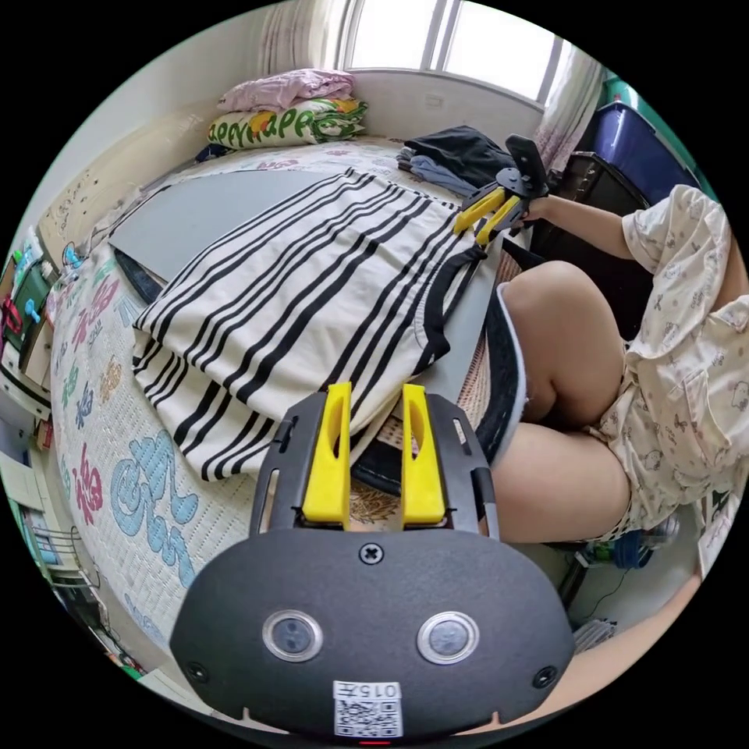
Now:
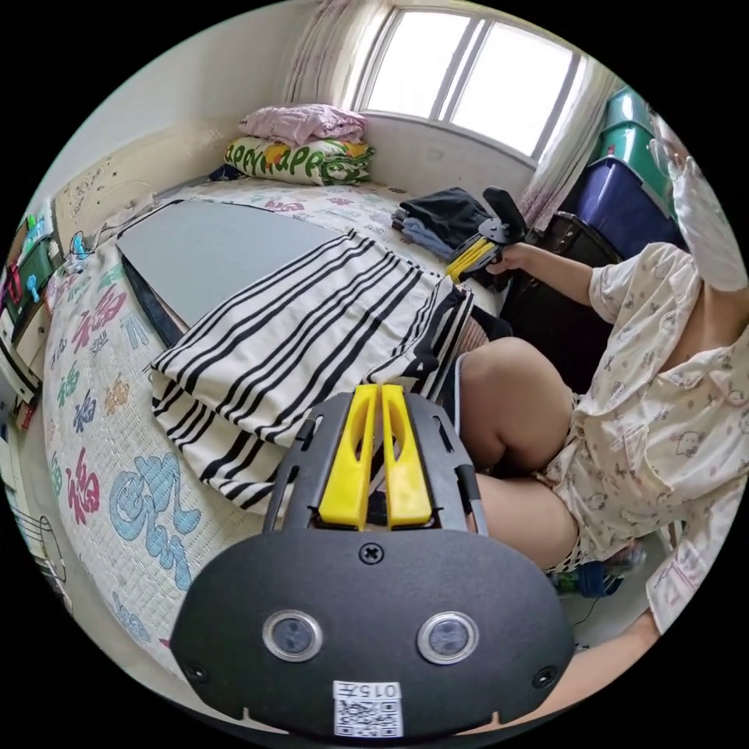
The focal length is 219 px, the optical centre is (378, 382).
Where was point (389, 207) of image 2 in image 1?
[393, 154]
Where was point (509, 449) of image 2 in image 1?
[560, 397]
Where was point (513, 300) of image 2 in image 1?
[538, 244]
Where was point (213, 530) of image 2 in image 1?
[213, 518]
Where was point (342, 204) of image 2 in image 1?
[339, 155]
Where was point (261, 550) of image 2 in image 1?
on the gripper
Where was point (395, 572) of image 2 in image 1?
on the gripper
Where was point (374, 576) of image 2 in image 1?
on the gripper
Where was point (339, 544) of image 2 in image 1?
on the gripper
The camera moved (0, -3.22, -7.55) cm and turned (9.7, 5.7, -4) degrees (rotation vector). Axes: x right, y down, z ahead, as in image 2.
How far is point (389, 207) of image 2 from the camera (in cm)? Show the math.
Match in image 1: (393, 154)
Lens distortion: too large to triangulate
Depth by eye ≈ 109.7 cm
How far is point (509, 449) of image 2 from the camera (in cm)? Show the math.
Match in image 1: (560, 397)
Lens distortion: too large to triangulate
Depth by eye ≈ 35.6 cm
